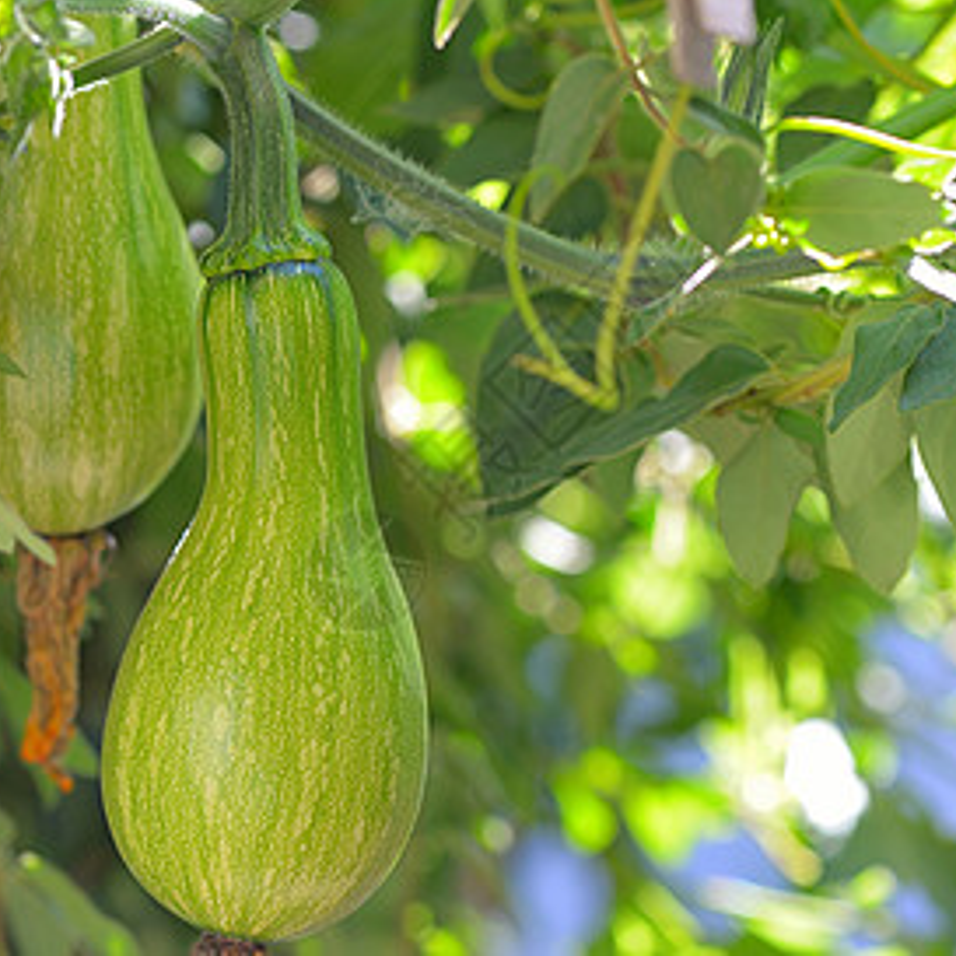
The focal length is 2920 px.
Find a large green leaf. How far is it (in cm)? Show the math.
Pixel: (597, 432)
Edges: (485, 474), (765, 362)
Span in pixels = √((765 - 485)² + (474 - 362)²) = 302 px
Physical span ≈ 9.7 cm
Distance from the camera = focal length · physical span / span in pixels = 2920 · 9.7 / 302 = 93.8 cm
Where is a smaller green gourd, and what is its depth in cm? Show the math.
Pixel: (271, 639)
Edges: (257, 933), (299, 260)
Span in pixels = √((299 - 257)² + (933 - 260)²) = 674 px
Physical span ≈ 18.7 cm
Distance from the camera = focal length · physical span / span in pixels = 2920 · 18.7 / 674 = 81.0 cm
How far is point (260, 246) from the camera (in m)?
0.822
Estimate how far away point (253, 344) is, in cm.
82.8
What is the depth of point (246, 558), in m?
0.820
